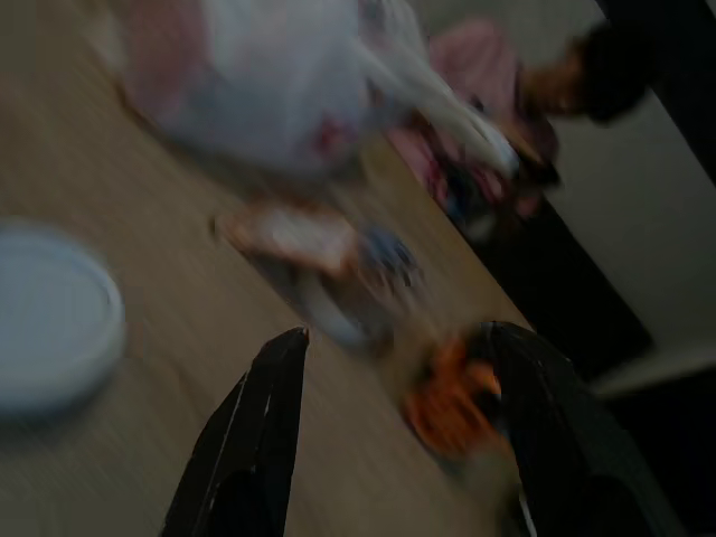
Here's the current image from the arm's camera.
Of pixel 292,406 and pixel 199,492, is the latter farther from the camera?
no
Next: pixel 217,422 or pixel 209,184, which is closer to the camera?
pixel 217,422
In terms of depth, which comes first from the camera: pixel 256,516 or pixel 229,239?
pixel 256,516
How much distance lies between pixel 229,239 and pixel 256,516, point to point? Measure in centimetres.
24.9
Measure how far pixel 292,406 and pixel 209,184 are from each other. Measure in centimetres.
26.0
